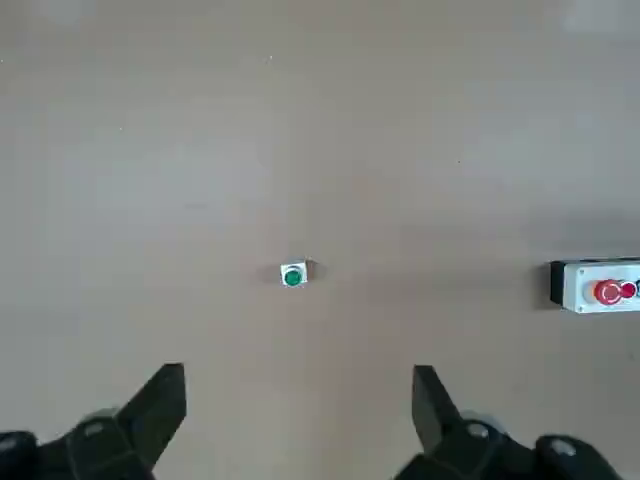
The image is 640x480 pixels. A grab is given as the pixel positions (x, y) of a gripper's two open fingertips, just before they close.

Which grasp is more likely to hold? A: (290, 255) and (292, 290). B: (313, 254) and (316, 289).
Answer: A

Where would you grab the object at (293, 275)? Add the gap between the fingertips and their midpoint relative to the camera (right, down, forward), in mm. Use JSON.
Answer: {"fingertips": [[292, 257], [296, 288]], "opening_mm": 48, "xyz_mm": [-41, 41, 586]}

